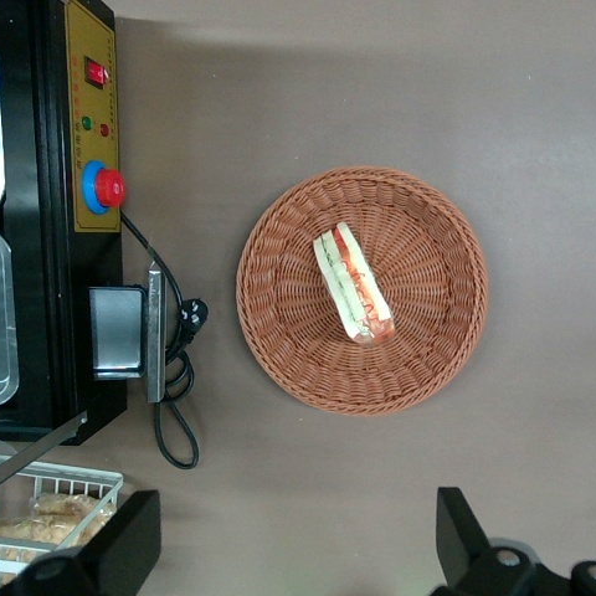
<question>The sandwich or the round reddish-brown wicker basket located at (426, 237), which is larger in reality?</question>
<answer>the round reddish-brown wicker basket</answer>
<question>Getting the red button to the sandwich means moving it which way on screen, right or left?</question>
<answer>right</answer>
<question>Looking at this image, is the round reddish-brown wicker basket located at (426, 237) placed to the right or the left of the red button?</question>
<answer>right</answer>
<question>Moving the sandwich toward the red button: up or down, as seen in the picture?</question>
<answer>up</answer>
